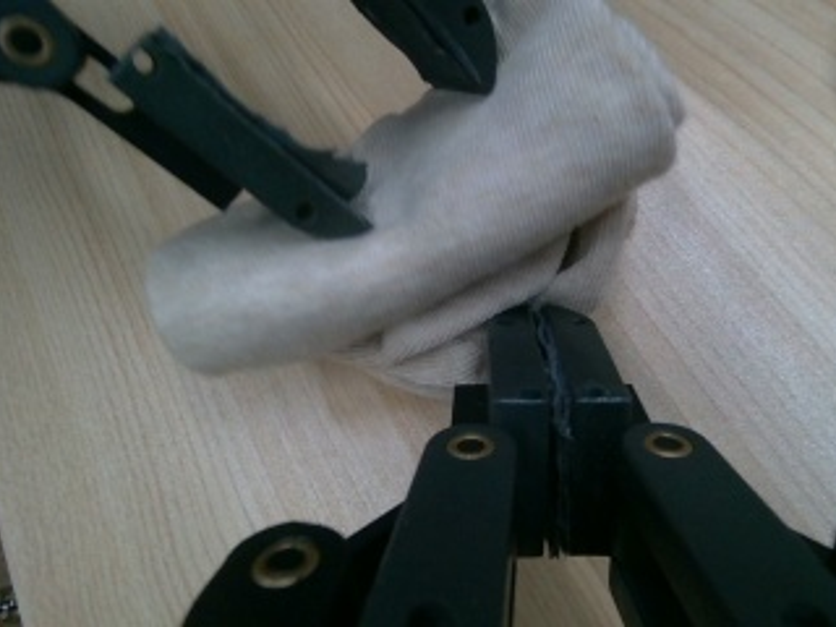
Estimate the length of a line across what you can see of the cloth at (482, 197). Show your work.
Actual size: about 7.4 cm
Endpoints: (260, 364), (662, 63)
Apparent size = sqrt((662 - 260)^2 + (364 - 63)^2) = 502 px
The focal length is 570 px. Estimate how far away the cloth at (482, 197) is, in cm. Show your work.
Depth = focal length * actual size / apparent size = 570 * 7.4 / 502 = 8.4 cm
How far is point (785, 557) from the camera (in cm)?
4.8
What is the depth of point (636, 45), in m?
0.078
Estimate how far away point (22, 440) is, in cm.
12.4
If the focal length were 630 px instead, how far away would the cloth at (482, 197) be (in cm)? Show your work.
Depth = focal length * actual size / apparent size = 630 * 7.4 / 502 = 9.3 cm
